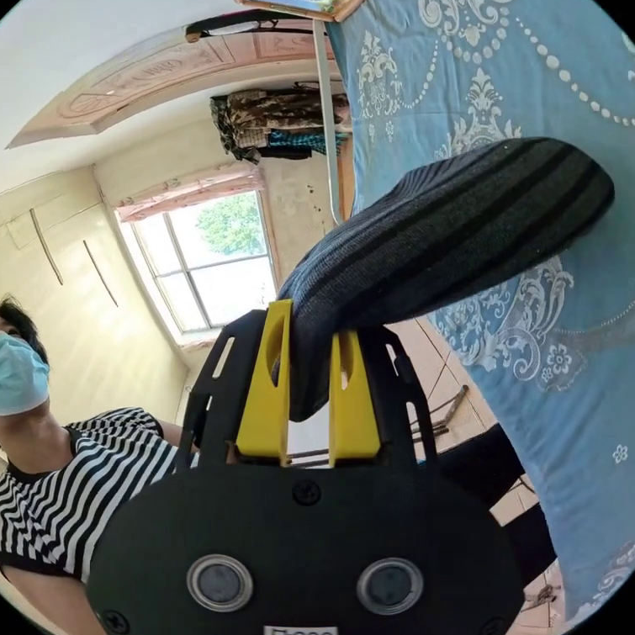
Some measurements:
What's the as-the-crow-flies distance from the spot at pixel (171, 321) to the spot at pixel (168, 405)? [m]
Approx. 1.33 metres
The spot at pixel (232, 218) is how far from the camera? [m]
Approx. 2.59 metres
Tell me the distance from the viewpoint to the spot at pixel (168, 405). [m]
Approx. 2.99 metres
From the camera, how far is the spot at pixel (236, 415)? [m]
Approx. 0.07 metres
